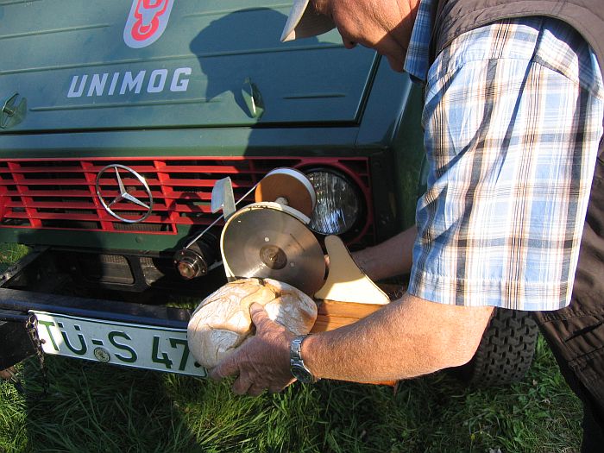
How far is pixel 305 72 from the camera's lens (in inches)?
89.7

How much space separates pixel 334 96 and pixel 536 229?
1163mm

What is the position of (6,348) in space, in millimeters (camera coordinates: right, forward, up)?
(-1030, 2195, -424)

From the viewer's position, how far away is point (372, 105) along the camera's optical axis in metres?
2.10

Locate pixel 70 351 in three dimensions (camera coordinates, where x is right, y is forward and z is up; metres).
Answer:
(-0.84, 2.29, -0.45)

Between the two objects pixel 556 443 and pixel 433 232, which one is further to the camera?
pixel 556 443

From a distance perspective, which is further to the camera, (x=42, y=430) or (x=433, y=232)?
(x=42, y=430)

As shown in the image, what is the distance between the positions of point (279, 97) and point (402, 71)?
782 millimetres

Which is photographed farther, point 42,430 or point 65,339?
point 42,430

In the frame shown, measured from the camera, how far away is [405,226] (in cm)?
213

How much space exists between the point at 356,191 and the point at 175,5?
1233 mm

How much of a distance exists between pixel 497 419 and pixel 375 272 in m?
0.88

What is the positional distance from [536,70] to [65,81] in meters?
2.11

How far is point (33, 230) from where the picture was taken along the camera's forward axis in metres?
2.74

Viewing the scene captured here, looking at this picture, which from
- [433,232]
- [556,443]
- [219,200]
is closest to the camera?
[433,232]

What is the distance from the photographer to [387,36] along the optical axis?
4.65 ft

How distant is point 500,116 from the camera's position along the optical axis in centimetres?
111

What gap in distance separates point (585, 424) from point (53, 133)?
7.03 feet

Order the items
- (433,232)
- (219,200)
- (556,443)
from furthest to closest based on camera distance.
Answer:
(556,443), (219,200), (433,232)

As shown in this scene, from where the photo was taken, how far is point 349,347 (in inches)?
56.6

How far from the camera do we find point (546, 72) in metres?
1.08

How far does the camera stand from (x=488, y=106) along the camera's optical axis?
1.12 m

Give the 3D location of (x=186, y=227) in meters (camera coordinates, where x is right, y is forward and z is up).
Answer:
(-0.45, 2.44, 0.00)
